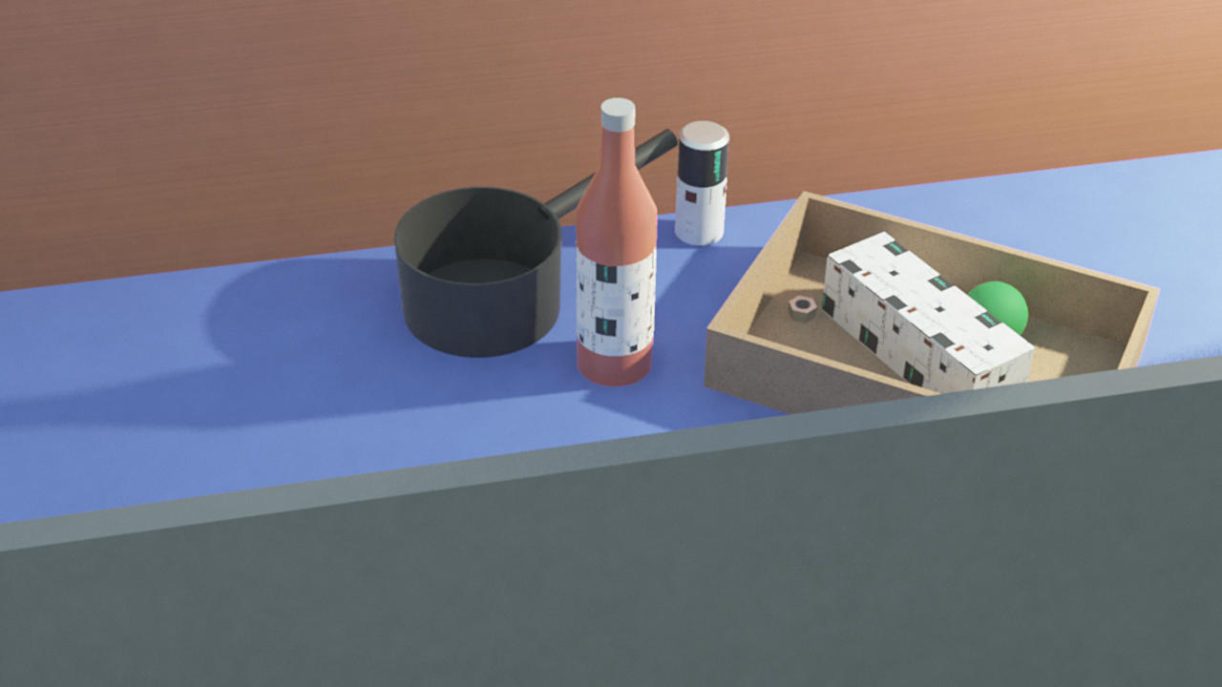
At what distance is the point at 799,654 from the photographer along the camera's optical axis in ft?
3.454

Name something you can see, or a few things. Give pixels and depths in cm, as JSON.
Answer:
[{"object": "can", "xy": [701, 183], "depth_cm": 184.5}, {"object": "bottle", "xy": [616, 260], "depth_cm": 162.2}]

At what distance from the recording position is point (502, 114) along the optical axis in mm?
1993

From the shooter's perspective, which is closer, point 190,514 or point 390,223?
point 190,514

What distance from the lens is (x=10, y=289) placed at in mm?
2003

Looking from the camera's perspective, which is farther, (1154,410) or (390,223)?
(390,223)

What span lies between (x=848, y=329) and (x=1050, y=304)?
211 mm

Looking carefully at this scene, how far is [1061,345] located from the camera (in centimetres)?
177.3

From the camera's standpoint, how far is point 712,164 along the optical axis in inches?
72.10

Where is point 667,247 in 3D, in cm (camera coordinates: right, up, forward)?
(6.2, 10.5, 190.2)

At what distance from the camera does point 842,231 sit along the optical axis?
6.082ft

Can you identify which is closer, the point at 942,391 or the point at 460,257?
the point at 942,391

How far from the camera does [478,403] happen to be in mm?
1702

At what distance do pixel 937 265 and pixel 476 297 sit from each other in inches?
19.39

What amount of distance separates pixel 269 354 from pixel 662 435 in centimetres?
90.1

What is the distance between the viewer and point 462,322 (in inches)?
67.92

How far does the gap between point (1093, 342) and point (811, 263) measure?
306 millimetres

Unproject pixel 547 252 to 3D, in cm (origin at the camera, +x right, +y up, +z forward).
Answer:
(-6.7, 9.6, 182.4)
